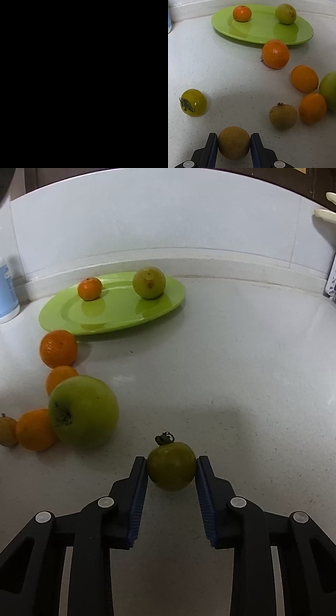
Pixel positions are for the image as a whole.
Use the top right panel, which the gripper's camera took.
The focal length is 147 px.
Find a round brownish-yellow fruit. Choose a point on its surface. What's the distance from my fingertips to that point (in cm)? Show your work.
Where the fingertips would meet: at (233, 138), depth ≈ 13.1 cm
Round brownish-yellow fruit: at (233, 145), depth ≈ 10.9 cm
Ahead = object depth - fingertip depth = 10.9 - 13.1 = -2.2 cm
Right of the fingertips ≈ 0.0 cm
Down from the fingertips ≈ 0.1 cm
Straight-line distance = sqrt(ahead^2 + right^2 + down^2) = sqrt((-2.2)^2 + 0.0^2 + 0.1^2) = 2.2 cm
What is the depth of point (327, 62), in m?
0.218
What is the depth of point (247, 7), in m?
0.276
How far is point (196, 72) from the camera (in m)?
0.202
